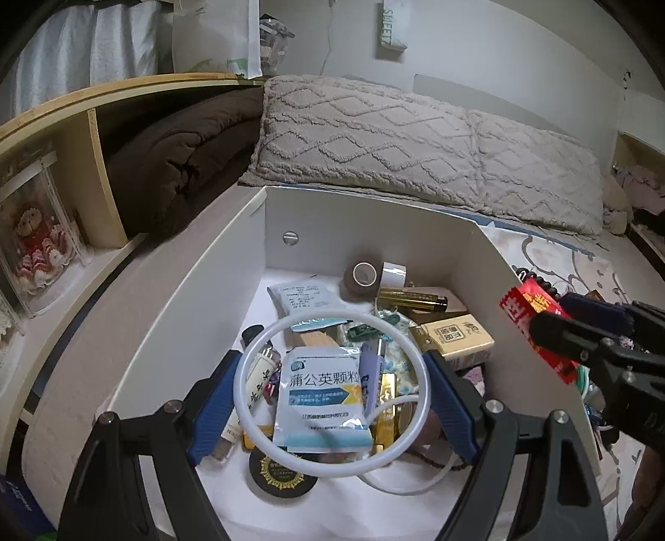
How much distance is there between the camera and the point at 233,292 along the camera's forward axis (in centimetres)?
22.5

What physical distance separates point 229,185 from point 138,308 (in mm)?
398

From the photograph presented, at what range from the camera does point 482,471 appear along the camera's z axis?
0.133 feet

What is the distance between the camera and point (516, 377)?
0.163 metres

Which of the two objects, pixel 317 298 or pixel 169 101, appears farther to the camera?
pixel 169 101

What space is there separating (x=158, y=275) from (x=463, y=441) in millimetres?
406

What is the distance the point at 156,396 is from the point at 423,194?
2.210 feet

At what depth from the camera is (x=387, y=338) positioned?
253 millimetres

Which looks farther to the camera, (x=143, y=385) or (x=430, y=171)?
(x=430, y=171)

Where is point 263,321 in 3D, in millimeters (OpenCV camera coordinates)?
(-74, 54, 266)

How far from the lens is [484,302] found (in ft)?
0.792

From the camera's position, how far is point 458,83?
0.850 meters

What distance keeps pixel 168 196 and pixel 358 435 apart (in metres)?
0.416

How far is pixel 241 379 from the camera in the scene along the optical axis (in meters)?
0.094

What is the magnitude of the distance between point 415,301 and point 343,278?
104 millimetres

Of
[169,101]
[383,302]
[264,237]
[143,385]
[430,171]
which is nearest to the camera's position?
[143,385]

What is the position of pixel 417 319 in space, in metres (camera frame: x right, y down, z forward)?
(0.092, 0.052, 0.265)

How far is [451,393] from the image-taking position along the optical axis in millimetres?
77

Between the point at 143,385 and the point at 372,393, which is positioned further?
the point at 372,393

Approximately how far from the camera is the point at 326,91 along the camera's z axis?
59.7 centimetres

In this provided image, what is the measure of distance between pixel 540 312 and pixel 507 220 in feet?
2.198

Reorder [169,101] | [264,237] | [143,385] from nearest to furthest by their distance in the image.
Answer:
[143,385], [264,237], [169,101]

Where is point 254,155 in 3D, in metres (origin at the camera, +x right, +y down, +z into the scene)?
(-0.210, -0.314, 0.629)
